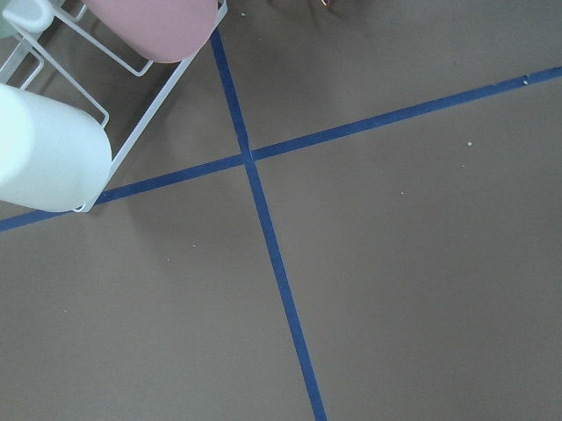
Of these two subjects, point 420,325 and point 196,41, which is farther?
point 420,325

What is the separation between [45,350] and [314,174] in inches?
11.25

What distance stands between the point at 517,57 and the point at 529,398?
0.31m

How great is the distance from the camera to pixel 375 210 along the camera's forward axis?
369mm

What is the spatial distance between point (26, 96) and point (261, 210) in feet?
0.65

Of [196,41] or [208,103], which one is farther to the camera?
[208,103]

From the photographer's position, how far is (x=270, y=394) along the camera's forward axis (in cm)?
36.2

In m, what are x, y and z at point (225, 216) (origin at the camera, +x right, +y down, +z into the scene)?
(-0.050, 0.003, 0.367)

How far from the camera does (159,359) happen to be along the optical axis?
0.36 m

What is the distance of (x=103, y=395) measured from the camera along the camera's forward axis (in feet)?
1.18

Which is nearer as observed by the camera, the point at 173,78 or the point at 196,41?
the point at 196,41

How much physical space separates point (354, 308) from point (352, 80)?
0.21 meters

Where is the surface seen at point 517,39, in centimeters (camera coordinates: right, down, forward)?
(21.9, -16.1, 37.7)

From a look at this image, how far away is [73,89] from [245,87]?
0.15 meters

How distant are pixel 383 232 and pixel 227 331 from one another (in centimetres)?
16.5

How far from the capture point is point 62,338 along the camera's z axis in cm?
36.1

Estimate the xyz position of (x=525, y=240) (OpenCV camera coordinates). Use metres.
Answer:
(0.222, 0.025, 0.370)

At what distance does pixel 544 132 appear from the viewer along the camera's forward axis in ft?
1.23

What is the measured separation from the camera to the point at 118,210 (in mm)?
366

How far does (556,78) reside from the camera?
1.233ft

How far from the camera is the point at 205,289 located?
14.34 inches
